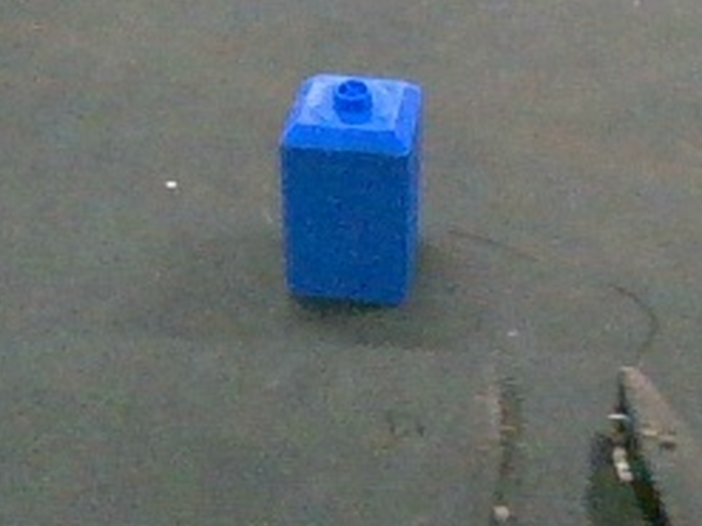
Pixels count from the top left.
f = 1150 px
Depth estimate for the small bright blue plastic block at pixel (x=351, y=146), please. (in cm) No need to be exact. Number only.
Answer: 39
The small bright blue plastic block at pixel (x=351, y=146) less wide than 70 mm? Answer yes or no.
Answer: Yes.
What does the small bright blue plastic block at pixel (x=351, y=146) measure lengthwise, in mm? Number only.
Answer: 82
